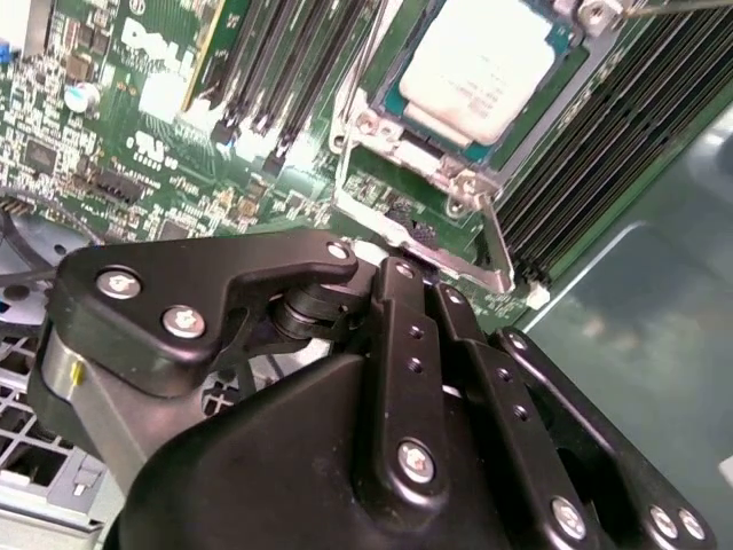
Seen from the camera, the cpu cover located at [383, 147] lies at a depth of 174mm.
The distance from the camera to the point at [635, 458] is 92mm.
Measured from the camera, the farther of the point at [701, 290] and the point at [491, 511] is the point at [701, 290].
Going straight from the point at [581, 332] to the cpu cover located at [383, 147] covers 112mm.
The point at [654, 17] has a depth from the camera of 153mm.
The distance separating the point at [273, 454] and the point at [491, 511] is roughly 35mm.
